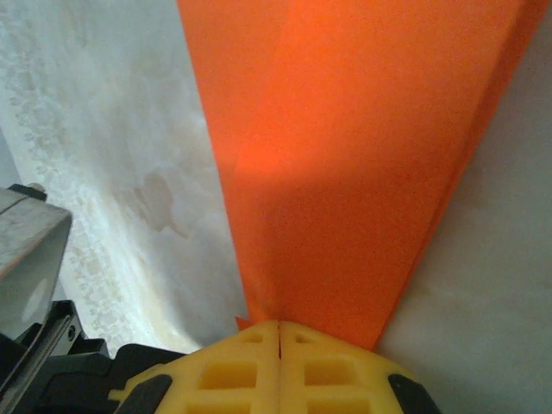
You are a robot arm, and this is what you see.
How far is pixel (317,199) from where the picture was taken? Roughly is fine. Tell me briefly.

The depth of pixel (317,199) is 7 cm.

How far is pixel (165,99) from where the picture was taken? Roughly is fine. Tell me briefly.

The depth of pixel (165,99) is 11 cm.

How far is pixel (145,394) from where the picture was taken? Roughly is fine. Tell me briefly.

The depth of pixel (145,394) is 6 cm.

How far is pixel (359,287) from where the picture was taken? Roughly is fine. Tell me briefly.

The depth of pixel (359,287) is 7 cm.

